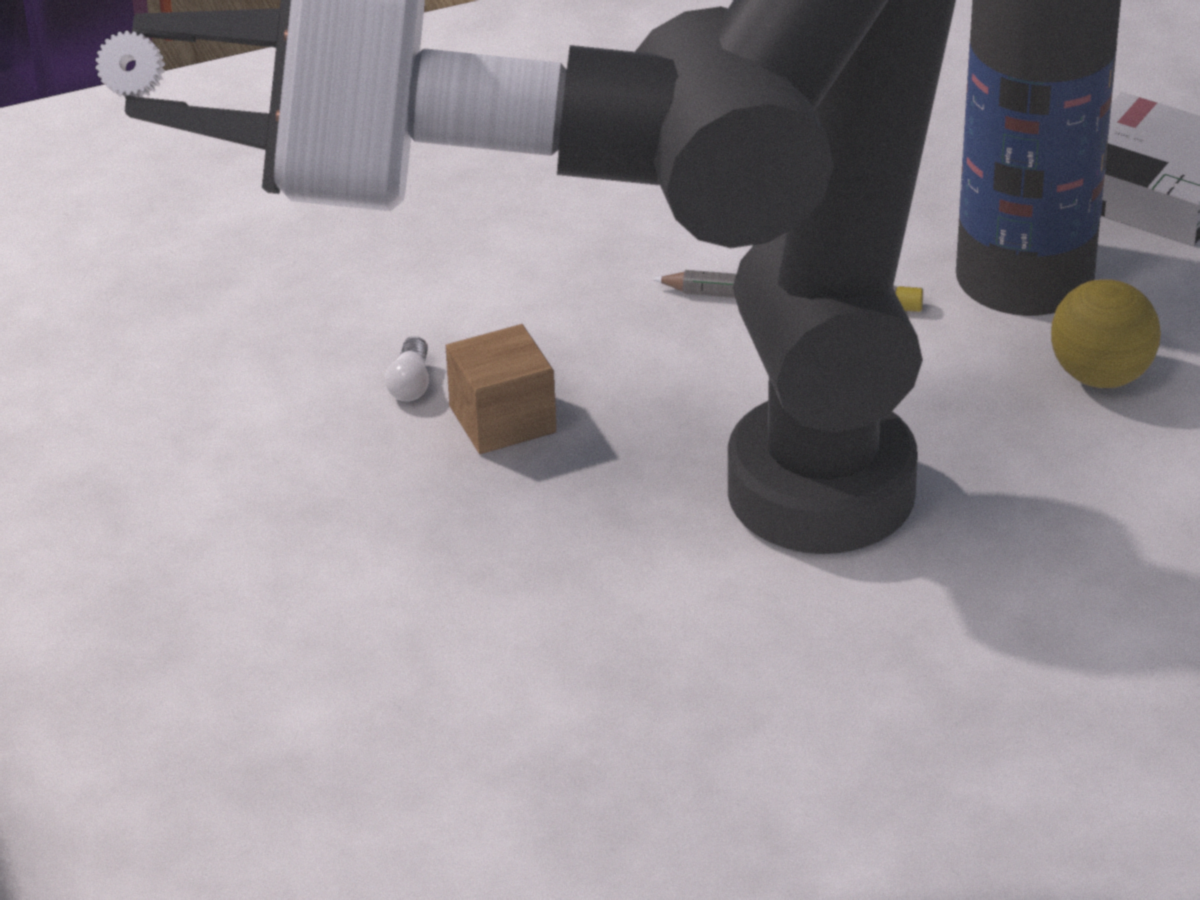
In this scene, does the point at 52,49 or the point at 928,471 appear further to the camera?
the point at 52,49

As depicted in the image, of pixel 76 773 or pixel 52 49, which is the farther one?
pixel 52 49

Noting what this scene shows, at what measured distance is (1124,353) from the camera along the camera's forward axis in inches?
65.59

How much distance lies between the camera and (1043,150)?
1.682 metres

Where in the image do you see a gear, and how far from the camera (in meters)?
(124,53), 1.377 meters

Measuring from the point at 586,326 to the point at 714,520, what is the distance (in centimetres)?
17.3

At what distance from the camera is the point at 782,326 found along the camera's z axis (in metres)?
1.534

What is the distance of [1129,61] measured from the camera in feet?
6.363

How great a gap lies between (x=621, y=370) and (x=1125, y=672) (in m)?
0.335

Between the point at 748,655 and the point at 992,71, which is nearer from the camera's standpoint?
the point at 748,655

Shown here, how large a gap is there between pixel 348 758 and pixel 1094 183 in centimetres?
51.5

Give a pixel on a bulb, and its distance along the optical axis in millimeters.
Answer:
(409, 371), 1691 millimeters

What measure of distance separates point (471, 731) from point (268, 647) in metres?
0.116

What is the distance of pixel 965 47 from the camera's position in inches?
76.97

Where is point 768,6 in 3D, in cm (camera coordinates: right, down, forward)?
(7.1, -18.7, 137.0)

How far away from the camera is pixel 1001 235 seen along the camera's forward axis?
5.652ft

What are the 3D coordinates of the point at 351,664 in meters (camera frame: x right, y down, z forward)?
(-0.119, 0.103, 1.553)

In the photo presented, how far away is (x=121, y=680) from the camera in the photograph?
154.8 centimetres

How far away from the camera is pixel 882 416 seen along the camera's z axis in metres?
1.563
